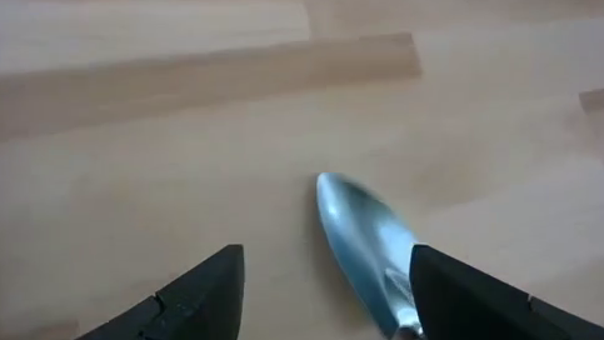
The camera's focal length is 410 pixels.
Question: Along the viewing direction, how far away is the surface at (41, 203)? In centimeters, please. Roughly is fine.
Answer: About 14 centimeters from the camera.

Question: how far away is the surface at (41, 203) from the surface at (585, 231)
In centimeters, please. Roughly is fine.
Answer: My estimate is 25 centimeters.

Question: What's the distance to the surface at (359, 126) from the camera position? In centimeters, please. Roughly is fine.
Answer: The depth is 19 centimeters.

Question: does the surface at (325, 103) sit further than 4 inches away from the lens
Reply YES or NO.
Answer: YES

